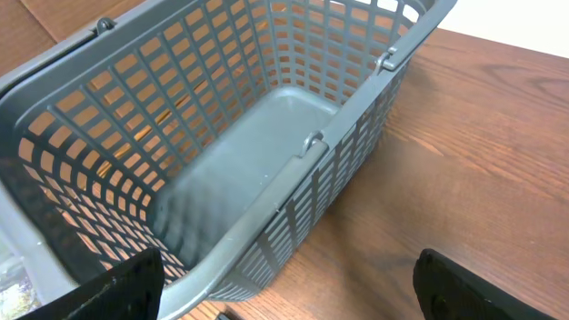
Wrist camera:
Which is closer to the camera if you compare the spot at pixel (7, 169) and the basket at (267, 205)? The basket at (267, 205)
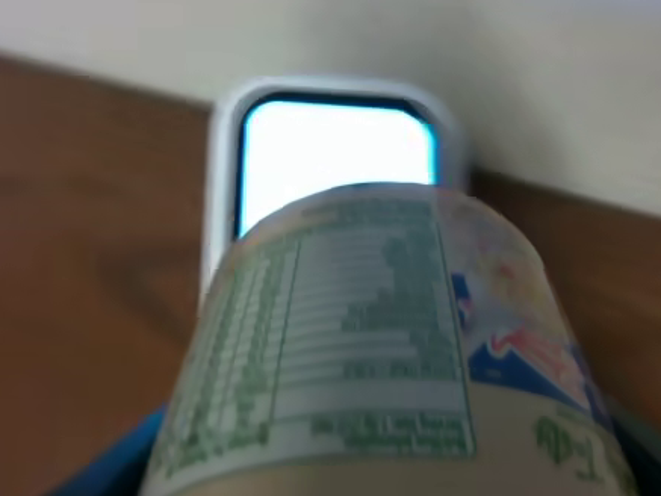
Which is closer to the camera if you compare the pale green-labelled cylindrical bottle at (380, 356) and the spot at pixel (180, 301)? The pale green-labelled cylindrical bottle at (380, 356)
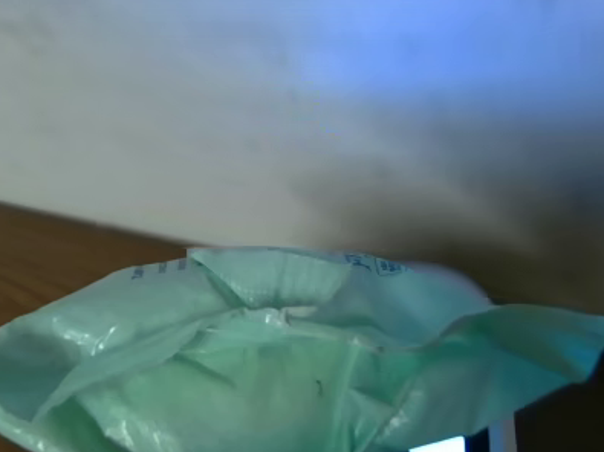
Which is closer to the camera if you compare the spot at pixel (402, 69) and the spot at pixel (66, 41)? The spot at pixel (402, 69)
